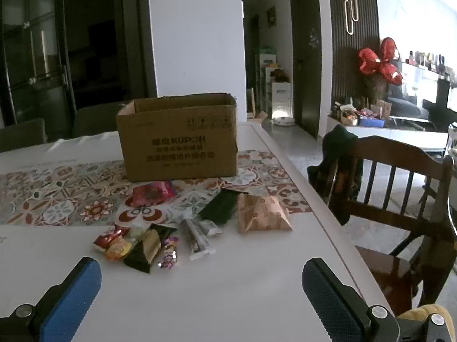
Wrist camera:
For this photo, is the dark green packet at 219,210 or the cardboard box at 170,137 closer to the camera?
Closer: the dark green packet
